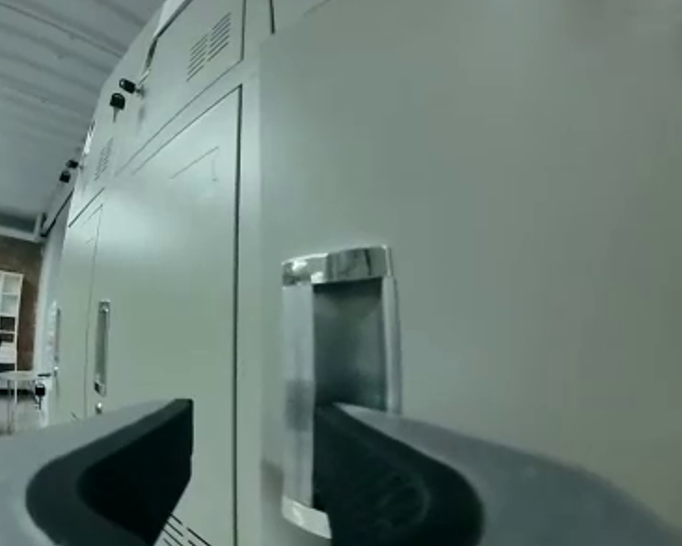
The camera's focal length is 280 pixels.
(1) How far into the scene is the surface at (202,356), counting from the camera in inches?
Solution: 6 inches.
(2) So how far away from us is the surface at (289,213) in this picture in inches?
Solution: 5 inches.
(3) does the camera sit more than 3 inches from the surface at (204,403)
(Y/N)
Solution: Y.
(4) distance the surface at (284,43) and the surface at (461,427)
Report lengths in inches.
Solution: 9 inches.
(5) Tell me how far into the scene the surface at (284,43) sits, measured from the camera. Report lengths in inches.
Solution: 6 inches.
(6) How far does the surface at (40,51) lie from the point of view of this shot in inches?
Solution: 32 inches.
